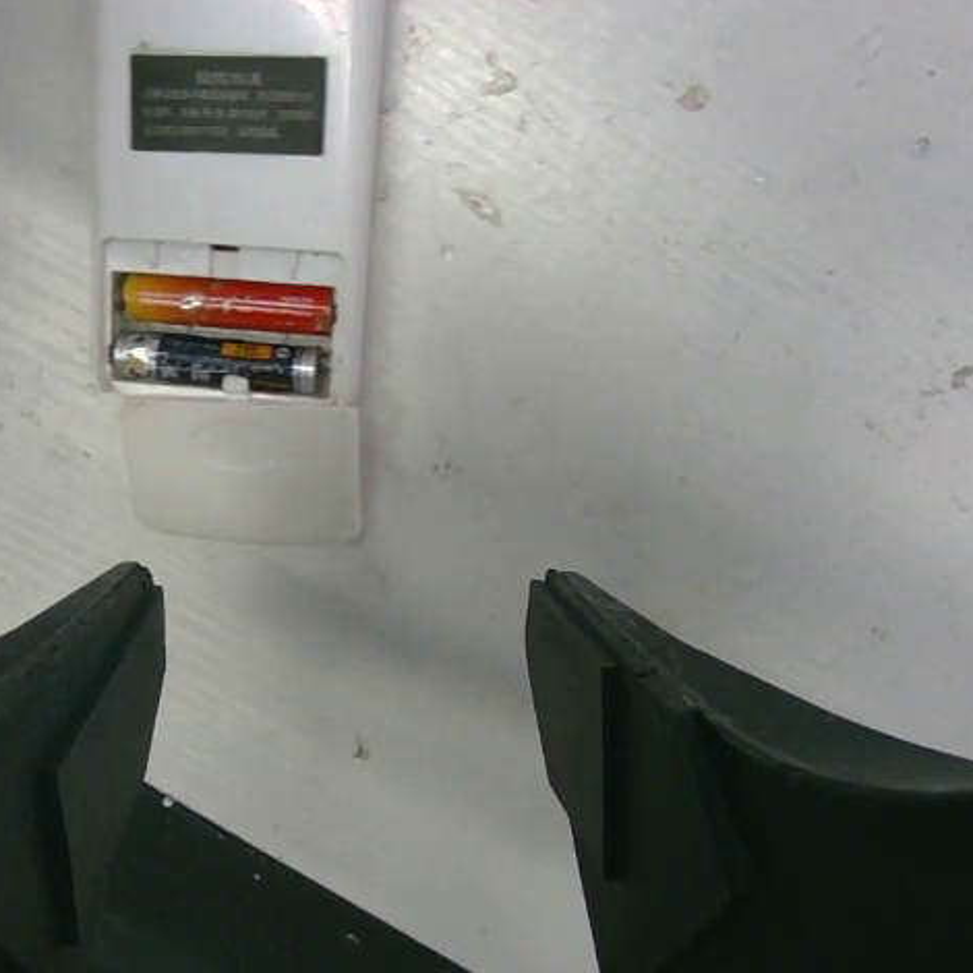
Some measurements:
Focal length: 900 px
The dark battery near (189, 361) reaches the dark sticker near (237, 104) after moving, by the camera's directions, 12 millimetres right, 45 millimetres up and 17 millimetres back.
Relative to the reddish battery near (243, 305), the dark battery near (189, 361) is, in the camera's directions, 11 millimetres left, 10 millimetres down and 5 millimetres forward.
